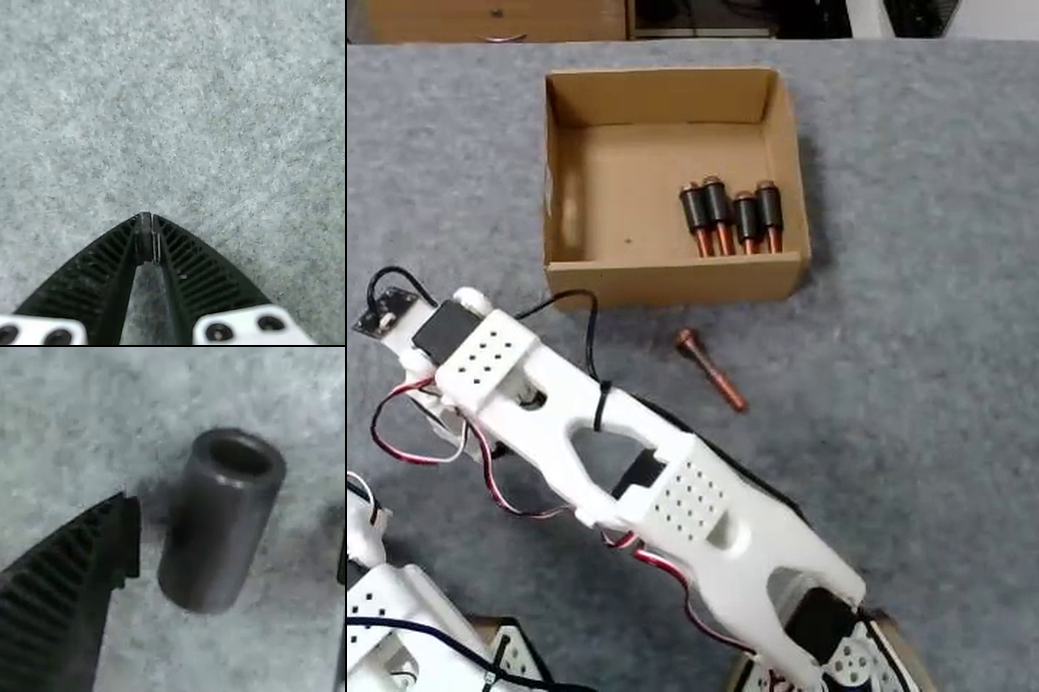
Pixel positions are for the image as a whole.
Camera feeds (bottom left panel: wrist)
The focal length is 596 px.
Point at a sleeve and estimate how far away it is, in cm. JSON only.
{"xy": [219, 520], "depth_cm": 10.2}
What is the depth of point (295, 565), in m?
0.13
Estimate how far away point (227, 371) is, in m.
0.10
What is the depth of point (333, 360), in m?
0.10
